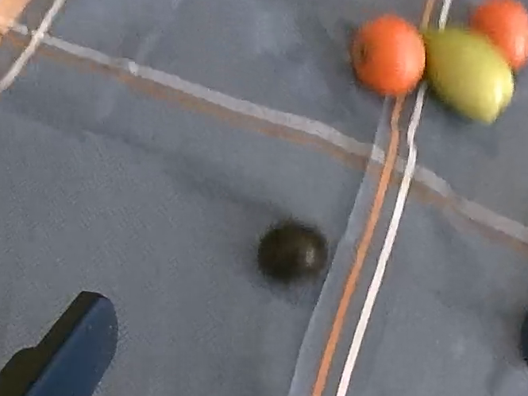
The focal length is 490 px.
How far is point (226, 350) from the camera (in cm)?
16.7
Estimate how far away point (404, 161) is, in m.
0.20
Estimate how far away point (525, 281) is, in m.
0.20
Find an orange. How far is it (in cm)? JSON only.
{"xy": [387, 50], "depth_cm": 20.1}
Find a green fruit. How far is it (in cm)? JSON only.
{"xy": [467, 71], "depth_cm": 20.4}
